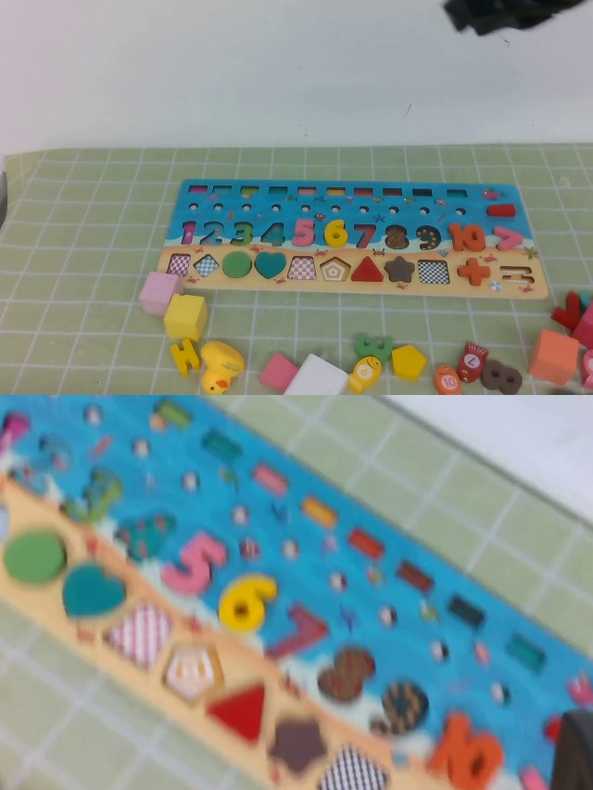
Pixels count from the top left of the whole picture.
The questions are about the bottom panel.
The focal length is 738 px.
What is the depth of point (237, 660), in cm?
45.2
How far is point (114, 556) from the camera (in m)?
0.446
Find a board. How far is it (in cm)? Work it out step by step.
Pixel: (294, 574)
Edges: (185, 726), (343, 493)
Span in pixels = √((343 − 185)² + (726 − 493)²) = 282 px
Real span ≈ 18.4 cm
Depth = focal length × real span / span in pixels = 738 × 18.4 / 282 = 48.2 cm
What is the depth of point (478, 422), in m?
0.508
